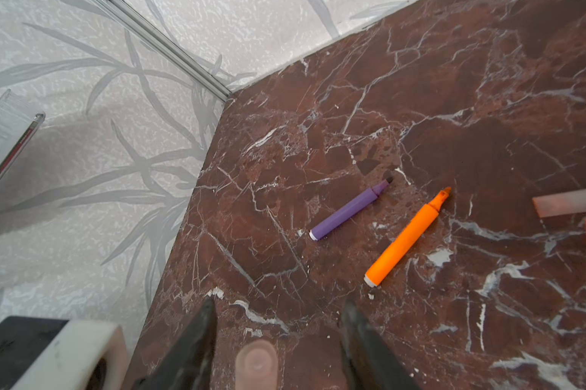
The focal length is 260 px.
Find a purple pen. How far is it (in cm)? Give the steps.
Location: (371, 193)
Edges: (310, 237), (392, 179)
Size in the image = sqrt((392 - 310)^2 + (237 - 179)^2) = 100 px
Actual size: about 12.2 cm
Distance from the camera = focal length * actual size / size in the image = 260 * 12.2 / 100 = 31.7 cm
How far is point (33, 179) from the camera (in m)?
0.496
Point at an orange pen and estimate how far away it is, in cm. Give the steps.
Location: (396, 250)
Edges: (367, 284), (450, 187)
Size in the image = sqrt((450 - 367)^2 + (284 - 187)^2) = 128 px
Actual size: about 12.4 cm
Distance from the camera = focal length * actual size / size in the image = 260 * 12.4 / 128 = 25.2 cm
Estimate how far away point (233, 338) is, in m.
0.368
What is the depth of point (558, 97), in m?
0.235
